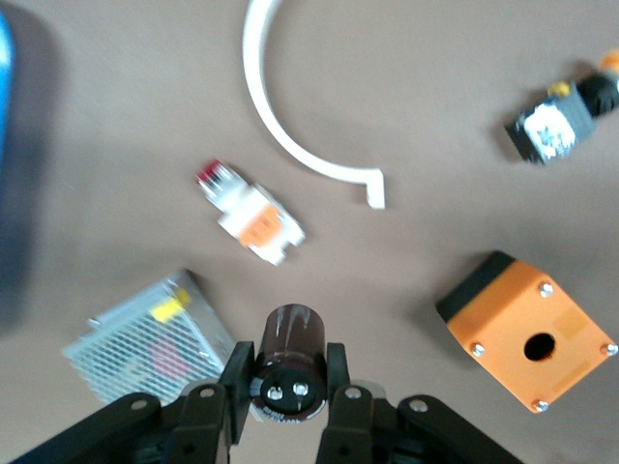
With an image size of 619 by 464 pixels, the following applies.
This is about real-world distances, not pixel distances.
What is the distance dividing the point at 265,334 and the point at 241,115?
0.18m

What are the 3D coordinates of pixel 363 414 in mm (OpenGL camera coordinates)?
(14, -51, -107)

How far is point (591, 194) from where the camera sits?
285 millimetres

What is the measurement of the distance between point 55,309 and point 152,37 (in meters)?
0.23

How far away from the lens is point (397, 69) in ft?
0.87

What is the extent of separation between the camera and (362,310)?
0.31 meters

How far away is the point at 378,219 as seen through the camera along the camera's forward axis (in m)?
0.29

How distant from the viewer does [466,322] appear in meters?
0.26

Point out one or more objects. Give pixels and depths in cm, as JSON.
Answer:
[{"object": "capacitor", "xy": [291, 360], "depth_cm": 13.7}]

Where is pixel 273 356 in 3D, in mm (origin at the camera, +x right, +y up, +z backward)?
(-15, -45, -141)

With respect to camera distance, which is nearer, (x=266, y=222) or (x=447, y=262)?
(x=266, y=222)

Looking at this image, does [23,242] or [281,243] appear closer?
[281,243]

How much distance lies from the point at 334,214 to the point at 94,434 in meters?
0.22

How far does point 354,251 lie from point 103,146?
207mm

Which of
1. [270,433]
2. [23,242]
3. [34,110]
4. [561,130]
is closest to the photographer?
[561,130]

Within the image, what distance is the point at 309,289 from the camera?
304 millimetres

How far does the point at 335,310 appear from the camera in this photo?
30.8cm

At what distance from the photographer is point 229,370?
0.443 feet
